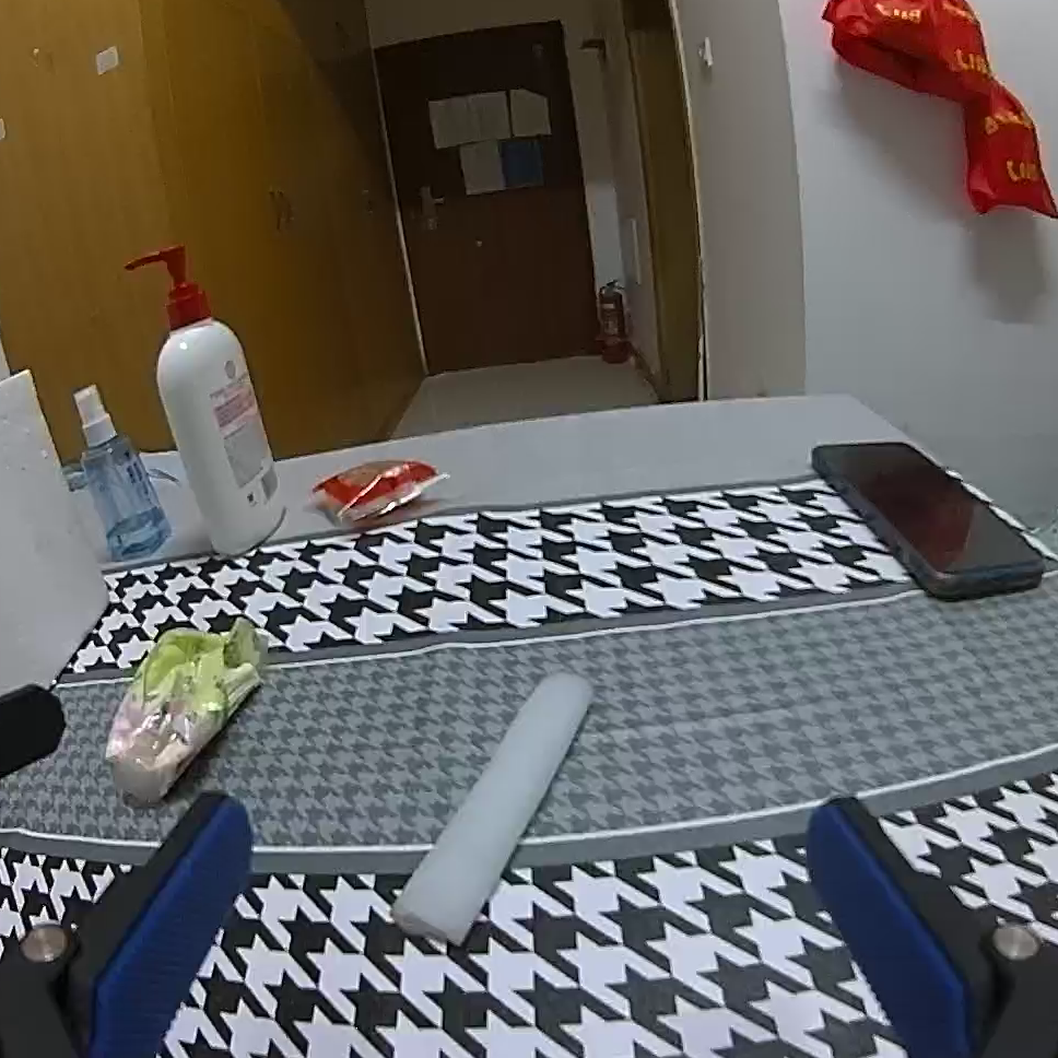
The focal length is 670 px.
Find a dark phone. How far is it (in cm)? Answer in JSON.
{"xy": [926, 519], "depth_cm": 30.6}
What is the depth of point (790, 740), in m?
0.218
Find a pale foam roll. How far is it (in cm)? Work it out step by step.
Position in the image: (500, 811)
Edge pixels: (471, 790), (528, 827)
Size in the image = √((528 − 471)² + (827 − 790)²) = 68 px
Real size ≈ 2.1 cm
Depth = focal length × real size / size in the image = 670 × 2.1 / 68 = 20.7 cm
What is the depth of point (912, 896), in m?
0.075
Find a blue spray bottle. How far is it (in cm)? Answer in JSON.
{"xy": [117, 481], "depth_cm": 40.5}
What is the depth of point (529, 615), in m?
0.302
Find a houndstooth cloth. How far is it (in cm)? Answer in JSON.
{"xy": [636, 1011], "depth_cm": 14.8}
